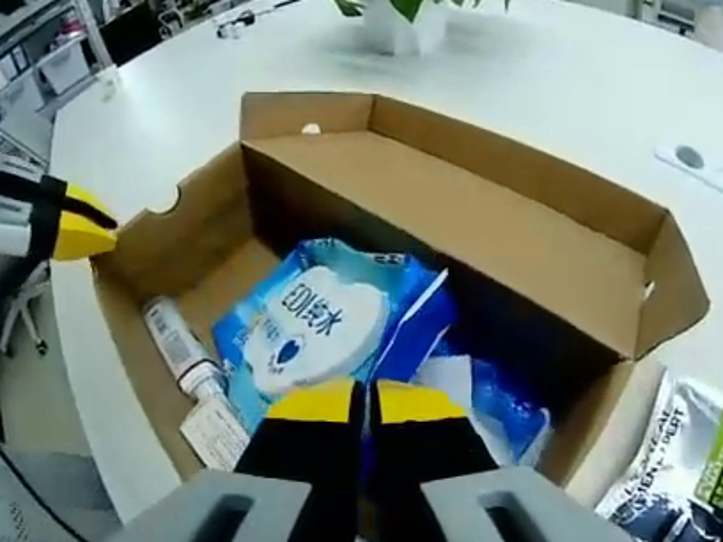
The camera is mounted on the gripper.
Q1. Looking at this photo, what's the depth of point (x=373, y=6), in centimetres? Just the number.
A1. 46.3

Q2. Find out if point (x=266, y=94) is farther than 10 centimeters from the camera
Answer yes or no.
A2. yes

Q3. If you measured from the camera, would point (x=560, y=178) or point (x=383, y=32) be closer?
A3. point (x=560, y=178)

